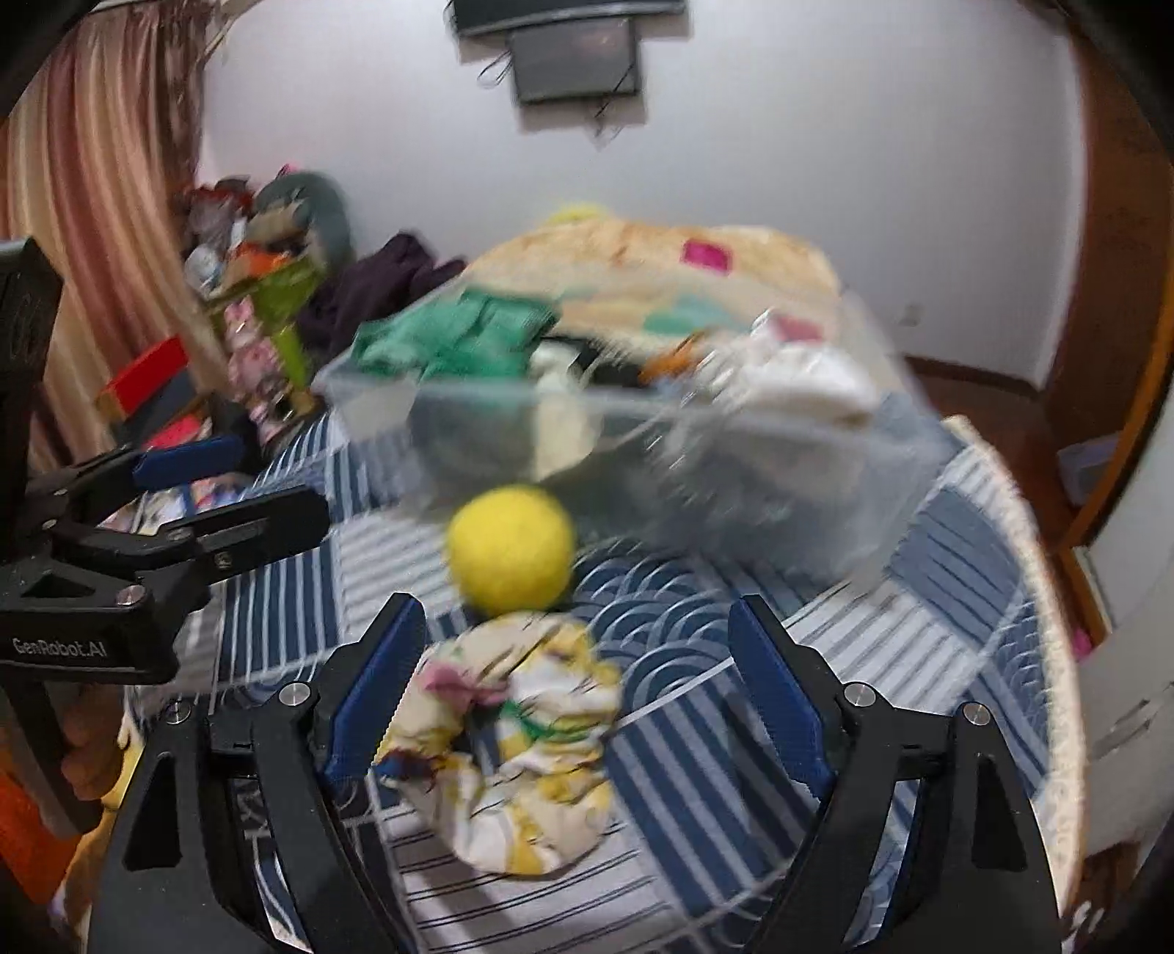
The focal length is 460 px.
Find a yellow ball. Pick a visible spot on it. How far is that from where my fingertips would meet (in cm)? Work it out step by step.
Where the fingertips would meet: at (577, 613), depth ~ 12.9 cm
Yellow ball: at (511, 541), depth ~ 15.3 cm
Forward = object depth - fingertip depth = 15.3 - 12.9 = 2.4 cm
Right of the fingertips ~ -2.2 cm
Down from the fingertips ~ -1.8 cm
Total distance = sqrt(forward**2 + right**2 + down**2) = sqrt(2.4**2 + (-2.2)**2 + (-1.8)**2) = 3.7 cm
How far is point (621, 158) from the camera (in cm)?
118.3
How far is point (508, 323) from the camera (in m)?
0.204
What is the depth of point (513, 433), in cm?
16.2
